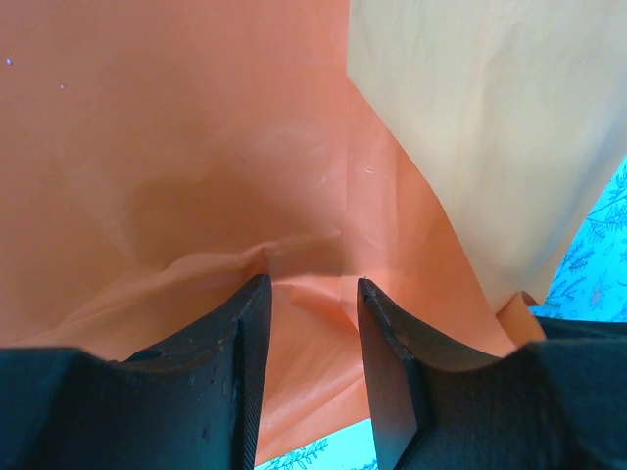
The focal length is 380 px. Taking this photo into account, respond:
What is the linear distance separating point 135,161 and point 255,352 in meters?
0.070

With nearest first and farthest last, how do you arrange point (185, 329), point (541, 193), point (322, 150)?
1. point (185, 329)
2. point (322, 150)
3. point (541, 193)

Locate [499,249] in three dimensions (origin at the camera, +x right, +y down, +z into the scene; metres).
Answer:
(0.107, 0.008, 0.217)

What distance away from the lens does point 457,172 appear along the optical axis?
18.4 centimetres

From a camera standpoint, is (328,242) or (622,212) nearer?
(328,242)

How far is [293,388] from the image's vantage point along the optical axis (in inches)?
6.77

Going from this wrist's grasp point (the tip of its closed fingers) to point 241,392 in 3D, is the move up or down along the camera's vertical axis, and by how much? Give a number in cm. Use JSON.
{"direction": "down", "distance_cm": 1.9}

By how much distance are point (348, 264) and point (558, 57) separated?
14.8 centimetres

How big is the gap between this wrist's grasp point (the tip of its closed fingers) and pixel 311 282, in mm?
11

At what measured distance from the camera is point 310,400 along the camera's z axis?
0.590 ft

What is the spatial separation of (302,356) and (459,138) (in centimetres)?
12.3

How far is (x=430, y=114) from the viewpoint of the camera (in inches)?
6.55

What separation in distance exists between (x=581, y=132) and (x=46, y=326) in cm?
26.8

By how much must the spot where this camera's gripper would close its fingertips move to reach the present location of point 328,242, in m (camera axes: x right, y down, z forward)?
(0.006, -0.016, 0.006)

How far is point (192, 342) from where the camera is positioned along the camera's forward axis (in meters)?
0.083

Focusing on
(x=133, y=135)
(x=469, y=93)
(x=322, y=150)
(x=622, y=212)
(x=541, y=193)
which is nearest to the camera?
(x=133, y=135)

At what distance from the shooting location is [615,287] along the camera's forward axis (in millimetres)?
287

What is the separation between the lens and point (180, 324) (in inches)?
5.59

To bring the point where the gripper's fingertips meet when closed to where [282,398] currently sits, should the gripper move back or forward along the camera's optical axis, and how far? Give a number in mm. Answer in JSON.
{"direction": "forward", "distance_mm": 22}

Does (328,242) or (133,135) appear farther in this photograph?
(328,242)

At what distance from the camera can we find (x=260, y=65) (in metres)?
0.125

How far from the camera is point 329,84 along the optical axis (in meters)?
0.138

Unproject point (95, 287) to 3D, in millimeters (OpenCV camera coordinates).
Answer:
(-71, 17, 126)

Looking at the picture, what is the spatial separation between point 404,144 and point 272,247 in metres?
0.072

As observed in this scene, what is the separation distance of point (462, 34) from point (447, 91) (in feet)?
0.076

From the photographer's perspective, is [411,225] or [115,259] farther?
[411,225]

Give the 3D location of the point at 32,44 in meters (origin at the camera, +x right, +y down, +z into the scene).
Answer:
(-0.075, -0.052, 0.103)
